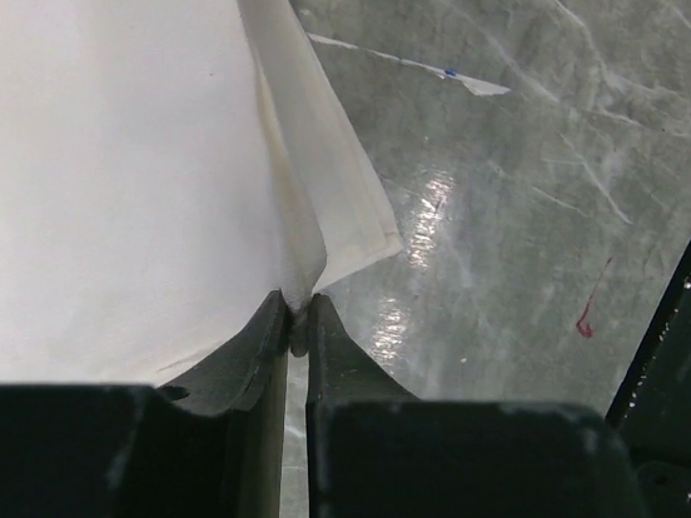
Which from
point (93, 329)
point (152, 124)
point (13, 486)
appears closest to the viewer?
point (13, 486)

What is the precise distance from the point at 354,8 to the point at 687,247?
7.26 inches

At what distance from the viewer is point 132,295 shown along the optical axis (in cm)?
22.6

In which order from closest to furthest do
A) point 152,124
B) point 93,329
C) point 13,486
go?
1. point 13,486
2. point 152,124
3. point 93,329

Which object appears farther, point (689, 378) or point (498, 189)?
point (689, 378)

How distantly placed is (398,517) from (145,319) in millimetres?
224

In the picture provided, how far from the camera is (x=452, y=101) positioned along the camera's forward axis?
207 mm

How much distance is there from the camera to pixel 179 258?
22.2 cm

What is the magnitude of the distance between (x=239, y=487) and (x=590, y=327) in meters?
0.224

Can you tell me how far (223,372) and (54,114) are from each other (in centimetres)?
17.5

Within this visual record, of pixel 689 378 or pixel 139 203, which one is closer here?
pixel 139 203

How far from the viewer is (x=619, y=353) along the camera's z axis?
0.245 metres

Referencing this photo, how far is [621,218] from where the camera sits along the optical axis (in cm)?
22.5

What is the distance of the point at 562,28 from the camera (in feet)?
0.658

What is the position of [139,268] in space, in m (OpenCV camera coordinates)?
(-0.095, 0.004, 0.223)

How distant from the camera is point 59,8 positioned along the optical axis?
7.47 inches

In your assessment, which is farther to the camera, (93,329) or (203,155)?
(93,329)

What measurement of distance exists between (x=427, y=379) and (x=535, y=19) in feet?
0.551

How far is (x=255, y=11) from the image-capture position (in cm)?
19.2

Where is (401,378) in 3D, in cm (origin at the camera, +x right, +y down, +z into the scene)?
(2.7, 5.9, 24.5)

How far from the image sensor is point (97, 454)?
0.031 m

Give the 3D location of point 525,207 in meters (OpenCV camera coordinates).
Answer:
(0.080, -0.023, 0.222)

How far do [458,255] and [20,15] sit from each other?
0.212m
